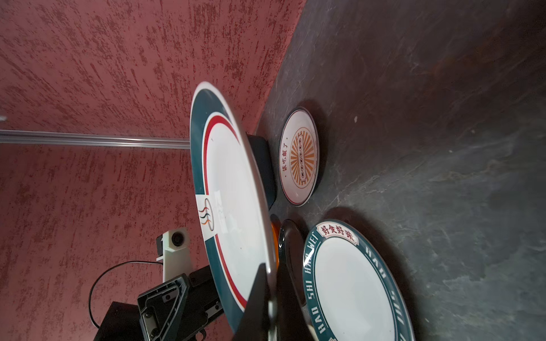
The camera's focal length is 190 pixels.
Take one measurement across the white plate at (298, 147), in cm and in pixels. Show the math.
Actual size ≈ 17.7 cm
Edges: (298, 107), (298, 205)
Size in pixels = 205 - 107 = 98 px
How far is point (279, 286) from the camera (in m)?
0.075
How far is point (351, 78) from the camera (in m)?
0.256
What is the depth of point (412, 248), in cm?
17.8
